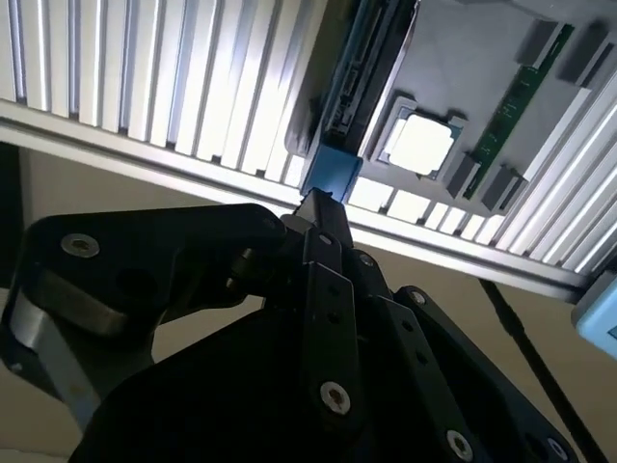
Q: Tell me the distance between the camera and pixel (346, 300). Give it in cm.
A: Around 8.9 cm.
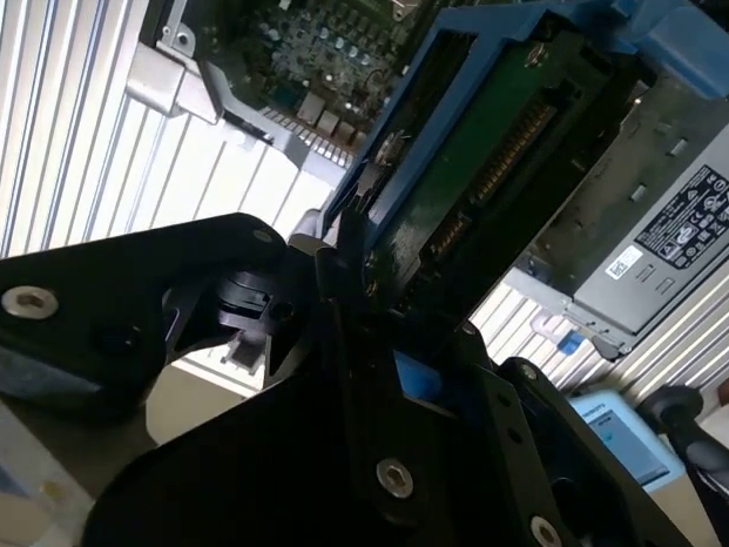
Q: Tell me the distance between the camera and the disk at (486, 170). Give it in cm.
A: Around 10.0 cm.
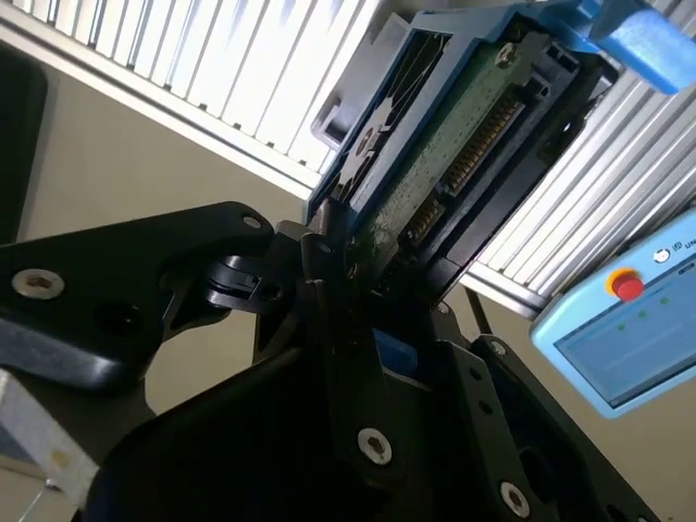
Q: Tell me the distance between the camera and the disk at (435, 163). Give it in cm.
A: Around 11.0 cm.
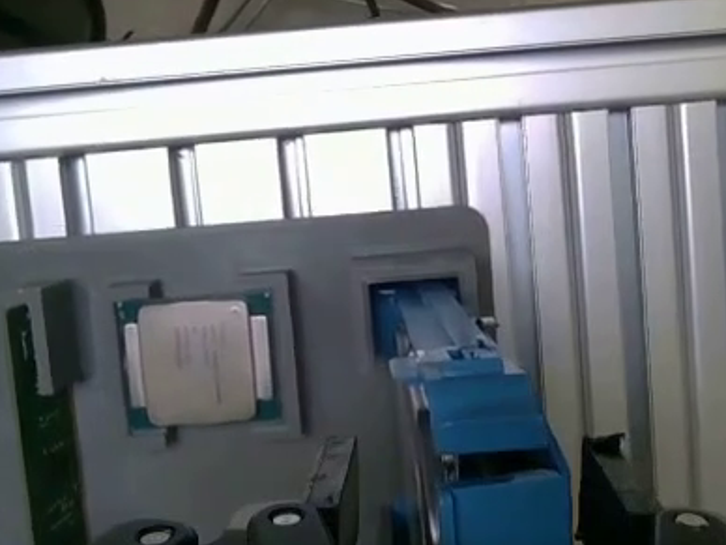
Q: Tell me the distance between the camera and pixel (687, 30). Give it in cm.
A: Around 25.2 cm.
